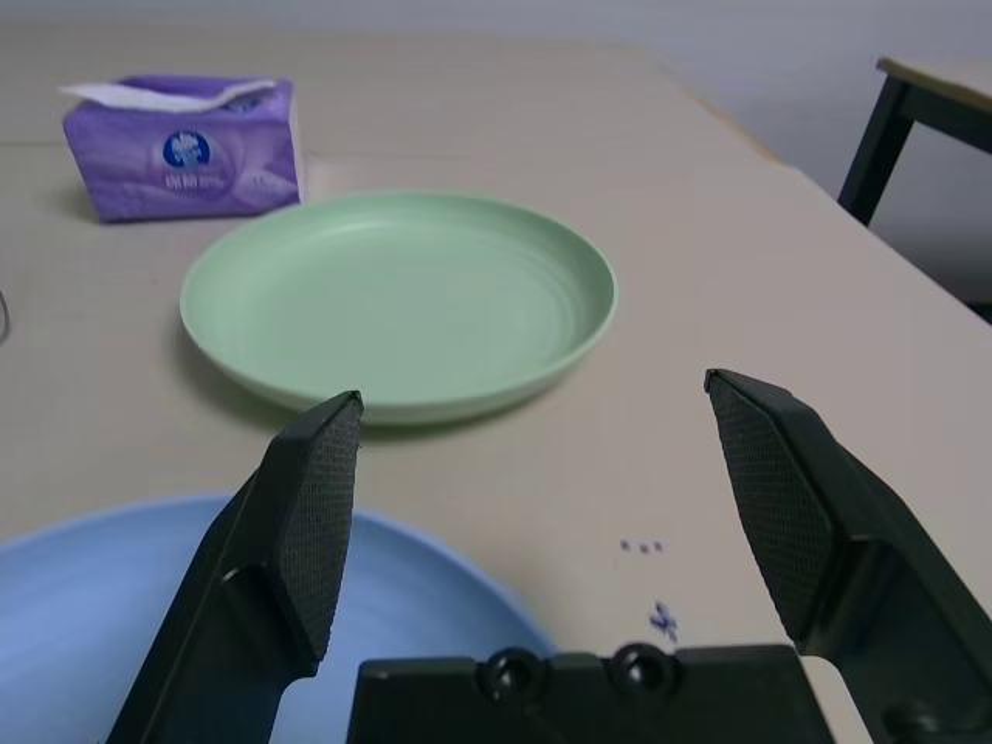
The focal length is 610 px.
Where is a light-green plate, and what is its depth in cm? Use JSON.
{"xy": [445, 306], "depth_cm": 31.2}
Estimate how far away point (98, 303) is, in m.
0.30
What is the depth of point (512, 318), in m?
0.31
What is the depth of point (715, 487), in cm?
23.7
